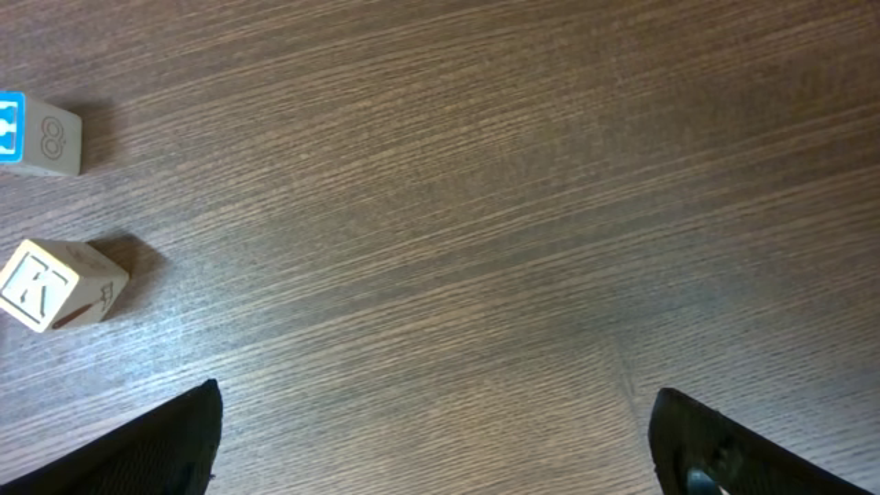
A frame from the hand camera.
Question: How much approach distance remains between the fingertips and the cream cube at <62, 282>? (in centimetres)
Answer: around 8.8cm

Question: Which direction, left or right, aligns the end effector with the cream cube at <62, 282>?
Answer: left

